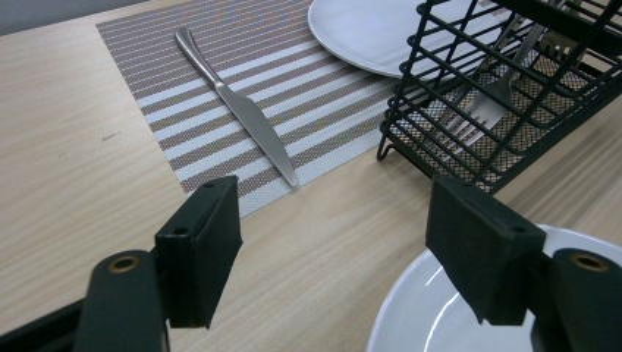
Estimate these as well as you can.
Is the surface at [276, 320] out past 11 inches from the camera? True or false?

false

Need depth of the surface at [398, 110] from the camera. [inches]

7.6

Which of the surface at [542, 46] and the surface at [41, 157] is at the front, depth-wise?

surface at [41, 157]

Seen from the camera, which is farther off, the surface at [386, 147] or the surface at [244, 66]?

surface at [244, 66]

Along the viewing direction, how far away is the surface at [407, 283], in inches?

6.3

What is the distance between the surface at [542, 46] and the surface at [386, 147], measured point to point, in inches?

6.7

what's the real distance the surface at [41, 157] to the surface at [276, 320]
[inches]

8.2

